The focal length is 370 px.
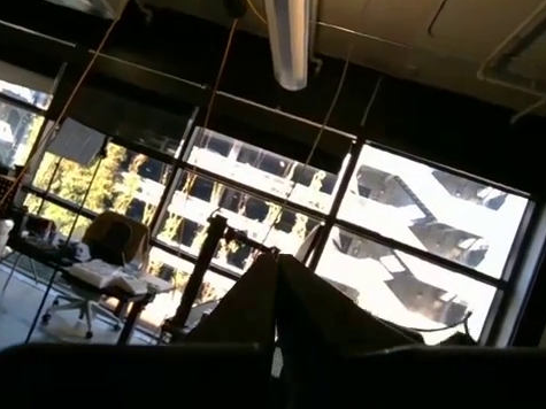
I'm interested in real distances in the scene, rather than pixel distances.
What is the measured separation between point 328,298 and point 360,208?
3587mm

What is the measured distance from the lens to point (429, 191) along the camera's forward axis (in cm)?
354.7

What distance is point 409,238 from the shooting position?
353.1 centimetres

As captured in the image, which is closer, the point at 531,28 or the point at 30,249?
the point at 30,249

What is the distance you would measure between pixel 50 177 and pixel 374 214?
326.3 centimetres

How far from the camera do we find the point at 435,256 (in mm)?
3499

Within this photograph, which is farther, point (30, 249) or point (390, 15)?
point (390, 15)

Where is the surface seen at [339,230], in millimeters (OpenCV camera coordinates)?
(619, 244, 3568)

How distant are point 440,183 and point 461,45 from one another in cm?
119.2

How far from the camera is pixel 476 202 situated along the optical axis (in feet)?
11.531

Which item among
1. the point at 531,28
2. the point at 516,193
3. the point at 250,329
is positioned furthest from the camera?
the point at 516,193

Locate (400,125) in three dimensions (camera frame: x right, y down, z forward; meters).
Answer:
(1.162, -0.722, 3.521)

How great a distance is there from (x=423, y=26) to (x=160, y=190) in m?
2.640

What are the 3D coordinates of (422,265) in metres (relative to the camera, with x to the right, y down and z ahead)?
(1.349, 0.560, 3.493)

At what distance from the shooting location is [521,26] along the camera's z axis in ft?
8.341

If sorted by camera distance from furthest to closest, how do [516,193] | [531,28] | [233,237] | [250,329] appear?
1. [516,193]
2. [531,28]
3. [233,237]
4. [250,329]

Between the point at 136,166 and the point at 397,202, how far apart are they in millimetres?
2550

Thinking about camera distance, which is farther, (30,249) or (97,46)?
(97,46)

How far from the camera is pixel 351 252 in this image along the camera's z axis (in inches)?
139.86

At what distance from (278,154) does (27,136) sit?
2534 millimetres

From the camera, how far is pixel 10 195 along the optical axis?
2.070 metres

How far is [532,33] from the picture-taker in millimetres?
2546

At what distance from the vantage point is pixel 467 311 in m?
3.419
